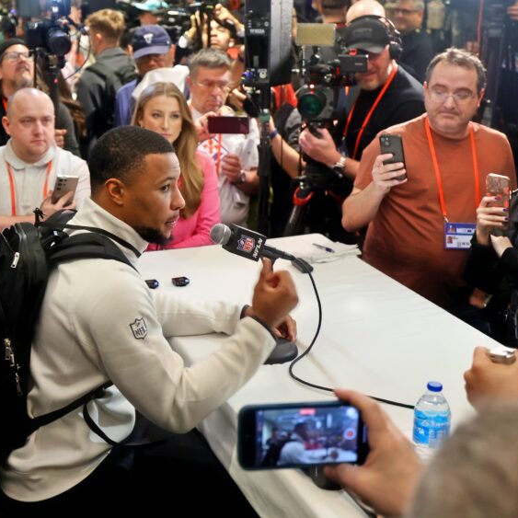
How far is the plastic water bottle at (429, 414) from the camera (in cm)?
198.0
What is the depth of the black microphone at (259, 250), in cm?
256.2
